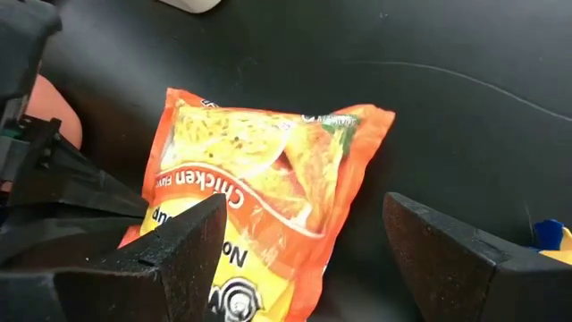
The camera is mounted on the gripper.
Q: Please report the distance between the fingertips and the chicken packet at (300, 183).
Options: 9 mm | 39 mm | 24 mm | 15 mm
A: 39 mm
